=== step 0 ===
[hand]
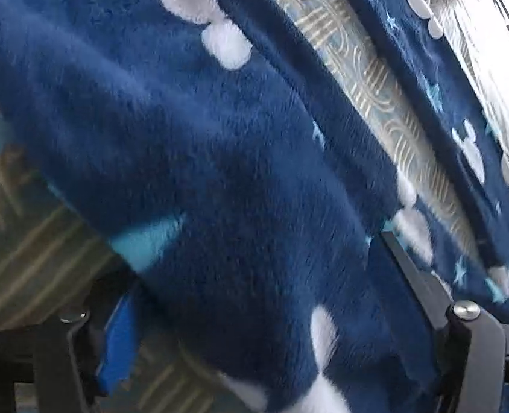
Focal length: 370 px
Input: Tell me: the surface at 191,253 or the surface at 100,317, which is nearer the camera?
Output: Closer: the surface at 100,317
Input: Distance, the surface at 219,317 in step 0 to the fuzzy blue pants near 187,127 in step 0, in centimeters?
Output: ~5.4 cm
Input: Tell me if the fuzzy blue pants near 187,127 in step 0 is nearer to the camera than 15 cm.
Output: Yes.
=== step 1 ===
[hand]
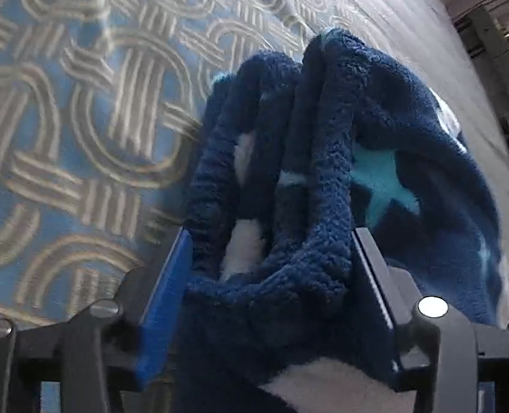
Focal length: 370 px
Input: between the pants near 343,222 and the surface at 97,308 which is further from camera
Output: the pants near 343,222
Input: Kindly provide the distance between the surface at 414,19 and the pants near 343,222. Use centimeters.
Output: Around 65.4 cm, point to point.
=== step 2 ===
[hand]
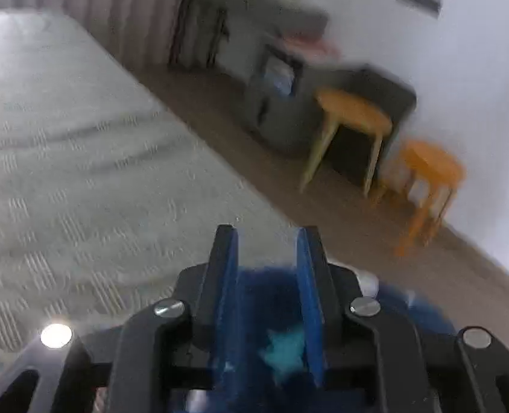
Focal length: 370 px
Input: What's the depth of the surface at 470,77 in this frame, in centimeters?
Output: About 160.3 cm from the camera.
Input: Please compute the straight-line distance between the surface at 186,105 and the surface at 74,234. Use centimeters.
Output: Roughly 203.4 cm.
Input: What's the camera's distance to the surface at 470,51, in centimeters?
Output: I'd estimate 155.4 cm.
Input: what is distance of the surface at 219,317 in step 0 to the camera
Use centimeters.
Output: 9.8 cm, roughly.
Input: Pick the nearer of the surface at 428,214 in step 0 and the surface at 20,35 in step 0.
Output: Should be the surface at 20,35 in step 0.
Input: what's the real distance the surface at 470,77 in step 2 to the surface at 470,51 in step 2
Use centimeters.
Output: Approximately 14.5 cm.
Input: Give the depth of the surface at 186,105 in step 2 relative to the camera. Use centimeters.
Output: Around 234.9 cm.
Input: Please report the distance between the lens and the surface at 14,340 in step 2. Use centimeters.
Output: Close to 30.8 cm.
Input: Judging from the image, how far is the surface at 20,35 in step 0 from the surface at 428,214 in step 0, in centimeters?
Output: ~25.4 cm
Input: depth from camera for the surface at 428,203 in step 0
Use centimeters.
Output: 29.2 cm.
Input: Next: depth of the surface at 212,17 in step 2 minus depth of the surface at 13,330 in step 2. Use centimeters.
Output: Close to 229.2 cm.
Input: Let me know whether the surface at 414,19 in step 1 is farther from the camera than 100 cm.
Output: No.
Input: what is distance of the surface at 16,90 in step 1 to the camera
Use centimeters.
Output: That's 11.0 cm.
